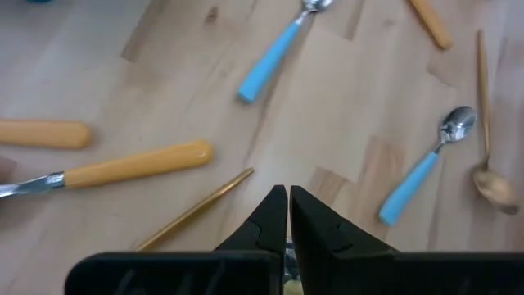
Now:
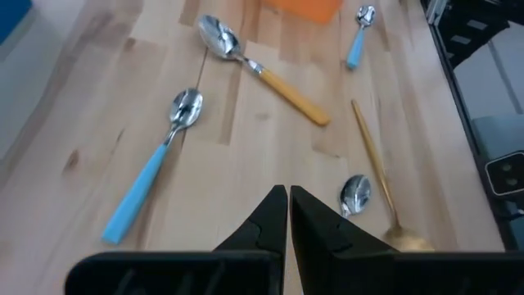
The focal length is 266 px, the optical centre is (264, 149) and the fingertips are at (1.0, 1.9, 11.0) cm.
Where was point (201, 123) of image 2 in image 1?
[330, 11]
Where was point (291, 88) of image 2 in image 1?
[421, 0]
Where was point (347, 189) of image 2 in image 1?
[453, 117]
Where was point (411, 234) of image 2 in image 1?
[499, 172]
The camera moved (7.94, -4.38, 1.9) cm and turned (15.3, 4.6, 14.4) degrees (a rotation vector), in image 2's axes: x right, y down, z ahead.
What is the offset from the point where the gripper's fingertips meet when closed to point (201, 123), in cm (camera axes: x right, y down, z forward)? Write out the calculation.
Same point in image 1: (330, 11)
Lens distortion: small
Without the rotation = (330, 11) rotated by (-15.3, -4.6, -14.4) degrees = (279, 84)
Disparity in x = 279 − 201 = 78 px
Pixels from centre = 279 − 264 = 15 px
Depth = (focal length × move right − pixels from centre × move ahead) ÷ disparity = (266 × 7.94 − 15 × 1.9) ÷ 78 = (2112.04 − 28.5) ÷ 78 = 2083.54 ÷ 78 = 26.7 cm
Right of the camera = (x − centre x) × depth ÷ focal length = (201 − 264) × 26.7 ÷ 266 = -6.3 cm
Down from the camera = (y − centre y) × depth ÷ focal length = (123 − 149) × 26.7 ÷ 266 = -2.6 cm
From the fingertips = (right, down, depth) − fingertips = (-6.3, -2.6, 26.7) − (1.0, 1.9, 11.0) = (-7.3, -4.5, 15.7) cm
Would closing now pinch that exact spot? no
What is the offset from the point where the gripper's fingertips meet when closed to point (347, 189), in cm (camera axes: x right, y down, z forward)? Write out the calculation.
Same point in image 1: (453, 117)
Lens distortion: small
Without the rotation = (453, 117) rotated by (-15.3, -4.6, -14.4) degrees = (416, 147)
Disparity in x = 416 − 347 = 69 px
Pixels from centre = 416 − 264 = 152 px
Depth = (focal length × move right − pixels from centre × move ahead) ÷ disparity = (266 × 7.94 − 152 × 1.9) ÷ 69 = (2112.04 − 288.8) ÷ 69 = 1823.24 ÷ 69 = 26.4 cm
Right of the camera = (x − centre x) × depth ÷ focal length = (347 − 264) × 26.4 ÷ 266 = 8.2 cm
Down from the camera = (y − centre y) × depth ÷ focal length = (189 − 149) × 26.4 ÷ 266 = 4.0 cm
From the fingertips = (right, down, depth) − fingertips = (8.2, 4.0, 26.4) − (1.0, 1.9, 11.0) = (7.2, 2.1, 15.4) cm
Would closing now pinch that exact spot? no
